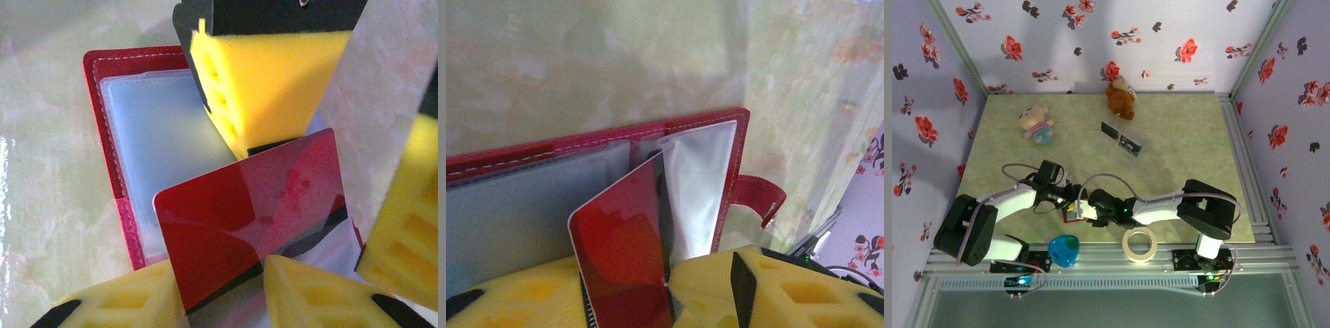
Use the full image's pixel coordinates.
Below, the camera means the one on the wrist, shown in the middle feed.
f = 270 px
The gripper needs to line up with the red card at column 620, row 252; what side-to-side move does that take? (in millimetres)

15 millimetres to the left.

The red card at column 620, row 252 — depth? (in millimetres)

84 millimetres.

